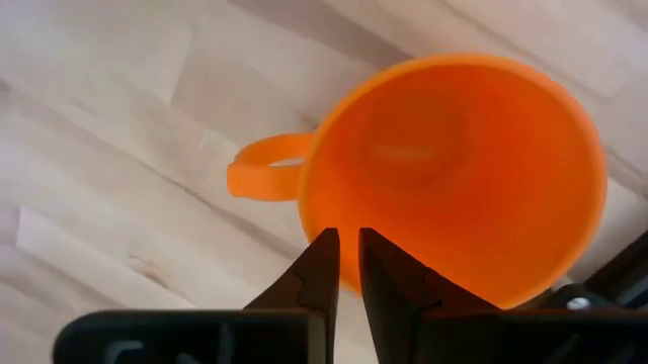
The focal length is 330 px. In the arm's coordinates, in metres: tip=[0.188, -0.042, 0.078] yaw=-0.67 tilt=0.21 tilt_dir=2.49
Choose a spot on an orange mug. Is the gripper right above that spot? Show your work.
Orange mug: at (457, 173)
Spot straight below the gripper: (371, 168)
Offset right in the image ≈ 0.044 m
Offset up in the image ≈ 0.001 m
Image right, in the arm's axes = (cos(yaw), sin(yaw)) = (cos(-0.67), sin(-0.67)) = (0.784, -0.621)
Image up, in the arm's axes = (-sin(yaw), cos(yaw)) = (0.621, 0.784)
Move = offset right · image right + offset up · image up = 0.044 · (0.784, -0.621) + 0.001 · (0.621, 0.784) = (0.035, -0.027) m
Goal = tip + move = (0.188, -0.042) + (0.035, -0.027) = (0.223, -0.069) m
Length of the move = √(0.035² + (-0.027)²) = 0.044 m
Lined up (within 0.02 m)? 0.044 ≥ 0.02, so no
